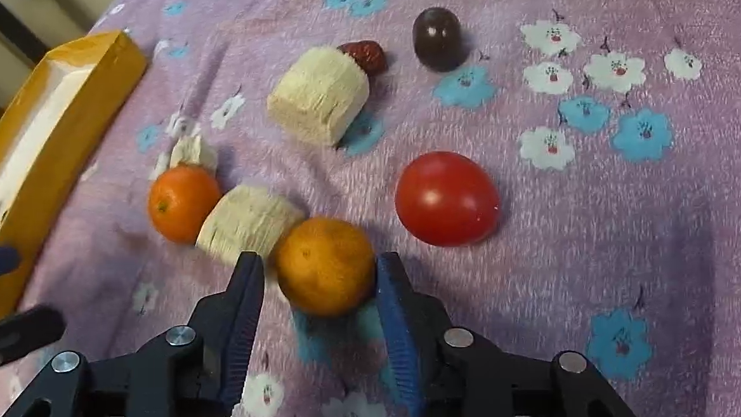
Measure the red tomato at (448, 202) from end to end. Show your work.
True size ≈ 2.9 cm
Edges: (448, 151), (448, 247)
Apparent size = 247 − 151 = 96 px
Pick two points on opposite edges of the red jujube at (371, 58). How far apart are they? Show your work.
True size ≈ 2.0 cm
Edges: (352, 41), (385, 70)
Apparent size = √((385 − 352)² + (70 − 41)²) = 44 px
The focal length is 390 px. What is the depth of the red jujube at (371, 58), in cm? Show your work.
Distance = focal length × true size / apparent size = 390 × 2.0 / 44 = 17.7 cm
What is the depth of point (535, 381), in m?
0.06
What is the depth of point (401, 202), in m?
0.12
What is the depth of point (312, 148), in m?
0.17
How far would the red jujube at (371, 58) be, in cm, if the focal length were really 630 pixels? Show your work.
Distance = focal length × true size / apparent size = 630 × 2.0 / 44 = 28.6 cm
